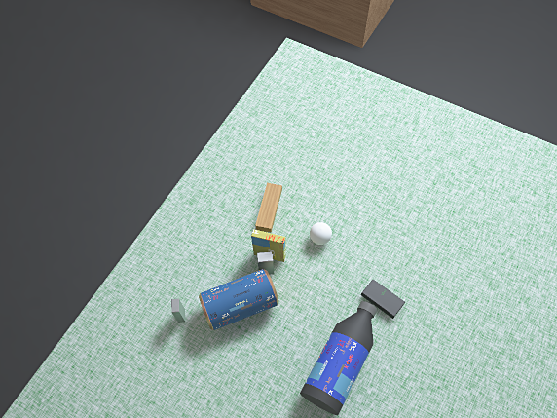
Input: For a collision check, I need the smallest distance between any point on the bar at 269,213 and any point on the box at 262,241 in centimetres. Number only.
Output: 4
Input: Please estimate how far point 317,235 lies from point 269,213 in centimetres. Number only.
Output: 10
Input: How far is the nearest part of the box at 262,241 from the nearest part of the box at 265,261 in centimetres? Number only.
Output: 1
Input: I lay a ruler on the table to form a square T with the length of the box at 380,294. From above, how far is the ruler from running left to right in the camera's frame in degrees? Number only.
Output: 49
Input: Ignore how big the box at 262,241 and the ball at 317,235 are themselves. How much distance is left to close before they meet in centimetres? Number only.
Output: 5
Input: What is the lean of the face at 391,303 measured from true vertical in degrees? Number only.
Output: 90
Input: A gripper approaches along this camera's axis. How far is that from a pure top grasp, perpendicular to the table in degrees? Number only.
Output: 28
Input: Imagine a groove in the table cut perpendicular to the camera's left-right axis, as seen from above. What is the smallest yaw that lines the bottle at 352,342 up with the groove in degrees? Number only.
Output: 31
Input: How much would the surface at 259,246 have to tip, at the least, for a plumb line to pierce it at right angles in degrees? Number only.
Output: 90
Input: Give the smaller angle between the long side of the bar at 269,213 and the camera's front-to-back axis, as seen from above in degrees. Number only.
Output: 15
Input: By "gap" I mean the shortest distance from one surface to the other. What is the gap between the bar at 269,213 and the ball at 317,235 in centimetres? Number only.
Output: 7
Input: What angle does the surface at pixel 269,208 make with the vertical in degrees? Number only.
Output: 90
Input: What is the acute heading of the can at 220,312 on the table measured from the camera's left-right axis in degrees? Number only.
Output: 22
